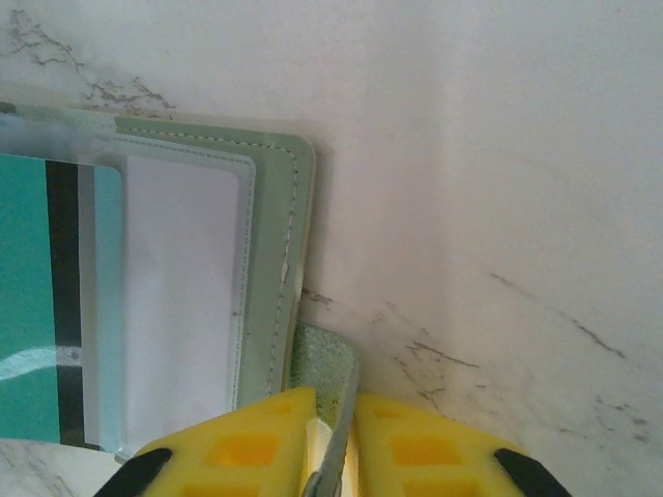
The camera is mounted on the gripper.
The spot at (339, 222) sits 8.6 centimetres from the camera.
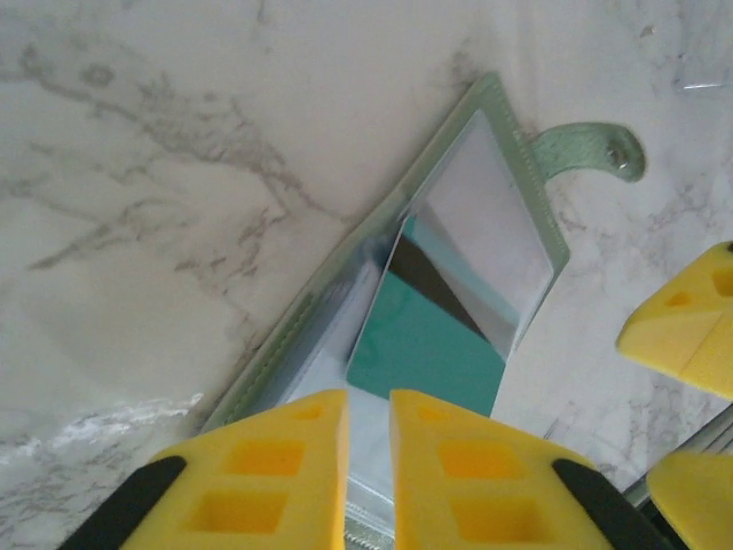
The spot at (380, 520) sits 16.7 centimetres from the camera.
